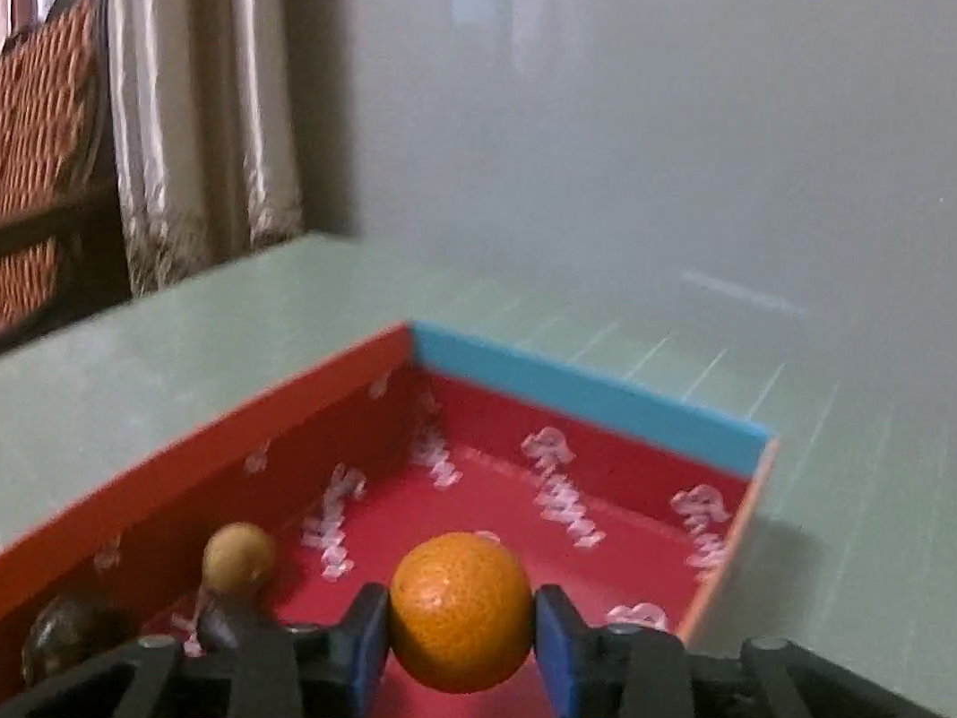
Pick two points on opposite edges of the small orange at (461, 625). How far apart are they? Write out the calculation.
Physical span ≈ 3.2 cm
Edge pixels: (461, 532), (461, 692)
Span in the image = 692 - 532 = 160 px
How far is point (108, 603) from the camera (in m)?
0.177
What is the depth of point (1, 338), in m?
0.683
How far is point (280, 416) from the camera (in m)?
0.247
